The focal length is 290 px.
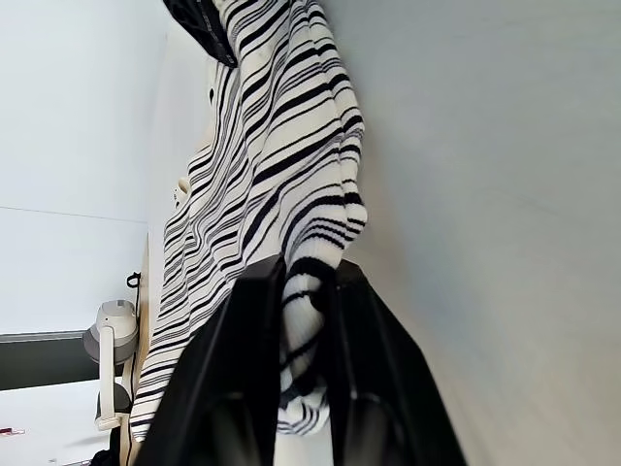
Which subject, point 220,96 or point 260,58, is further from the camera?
point 220,96

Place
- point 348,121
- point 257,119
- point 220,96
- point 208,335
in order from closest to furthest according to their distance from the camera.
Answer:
point 208,335
point 348,121
point 257,119
point 220,96

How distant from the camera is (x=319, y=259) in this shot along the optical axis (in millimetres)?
73

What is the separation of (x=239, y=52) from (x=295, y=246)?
0.161 m

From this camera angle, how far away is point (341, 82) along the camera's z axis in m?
0.122

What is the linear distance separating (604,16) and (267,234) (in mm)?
121

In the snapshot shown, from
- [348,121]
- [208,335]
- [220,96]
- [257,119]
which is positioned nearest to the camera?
[208,335]

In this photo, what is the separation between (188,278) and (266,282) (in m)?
0.218

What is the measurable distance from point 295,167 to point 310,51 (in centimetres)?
6.1

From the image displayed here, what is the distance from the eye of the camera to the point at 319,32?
138 mm

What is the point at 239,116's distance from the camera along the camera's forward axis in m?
0.189

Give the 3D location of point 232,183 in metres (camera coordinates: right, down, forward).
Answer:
(-0.053, -0.044, 0.196)

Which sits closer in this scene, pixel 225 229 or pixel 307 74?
pixel 307 74

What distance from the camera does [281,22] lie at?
161 millimetres

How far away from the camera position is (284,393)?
0.068 metres

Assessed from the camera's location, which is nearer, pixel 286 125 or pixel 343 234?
pixel 343 234

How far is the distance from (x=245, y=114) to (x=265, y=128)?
3.1 centimetres

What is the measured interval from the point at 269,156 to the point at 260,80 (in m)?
0.057

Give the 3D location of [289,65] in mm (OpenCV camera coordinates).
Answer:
(-10, -88, 141)

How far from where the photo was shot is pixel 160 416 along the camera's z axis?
0.171ft

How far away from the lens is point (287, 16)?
16.0 cm

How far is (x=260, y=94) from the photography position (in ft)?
0.524

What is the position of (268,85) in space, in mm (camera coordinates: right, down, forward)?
(-22, -85, 154)
